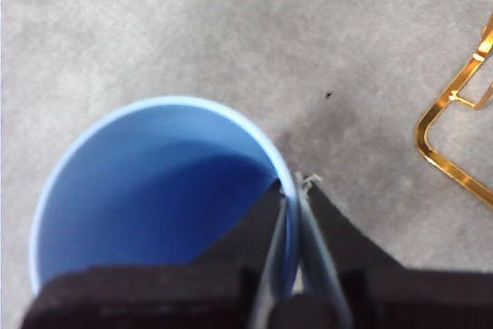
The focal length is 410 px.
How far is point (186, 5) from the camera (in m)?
0.27
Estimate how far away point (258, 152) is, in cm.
14.8
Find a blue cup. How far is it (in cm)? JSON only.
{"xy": [169, 169], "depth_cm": 16.4}
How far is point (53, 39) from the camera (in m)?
0.29
